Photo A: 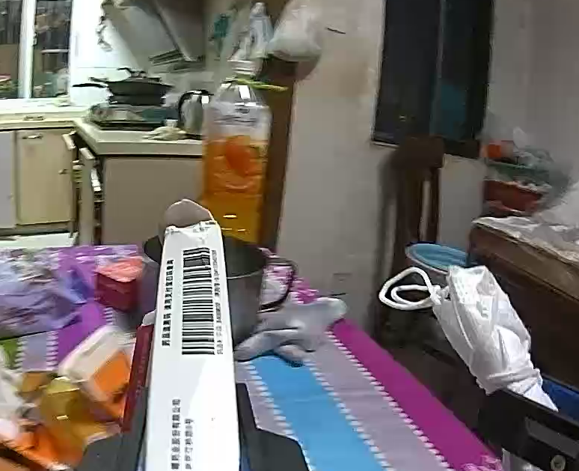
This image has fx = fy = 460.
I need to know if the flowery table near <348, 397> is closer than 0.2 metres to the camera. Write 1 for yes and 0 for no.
0
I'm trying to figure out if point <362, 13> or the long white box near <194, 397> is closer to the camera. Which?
long white box near <194, 397>
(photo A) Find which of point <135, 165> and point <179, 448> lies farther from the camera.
point <135, 165>
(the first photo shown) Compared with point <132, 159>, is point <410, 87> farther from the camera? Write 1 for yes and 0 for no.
1
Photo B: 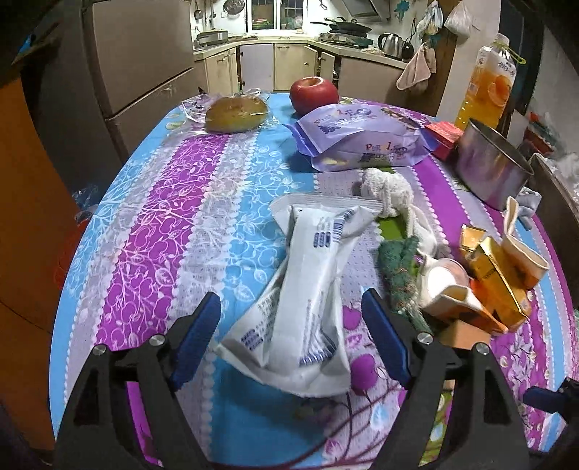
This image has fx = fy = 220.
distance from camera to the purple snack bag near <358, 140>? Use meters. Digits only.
0.21
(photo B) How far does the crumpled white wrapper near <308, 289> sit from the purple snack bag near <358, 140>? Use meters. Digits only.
0.17
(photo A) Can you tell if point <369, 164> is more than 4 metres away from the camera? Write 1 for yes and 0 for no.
0
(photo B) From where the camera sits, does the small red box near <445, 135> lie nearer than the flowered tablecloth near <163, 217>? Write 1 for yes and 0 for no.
0
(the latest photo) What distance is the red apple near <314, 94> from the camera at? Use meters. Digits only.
0.27
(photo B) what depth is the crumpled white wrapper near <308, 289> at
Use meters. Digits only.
0.12
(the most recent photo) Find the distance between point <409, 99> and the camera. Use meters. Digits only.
1.08
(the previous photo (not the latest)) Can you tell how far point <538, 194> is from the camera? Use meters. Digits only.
1.82
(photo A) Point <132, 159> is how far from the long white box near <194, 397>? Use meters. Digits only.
1.57
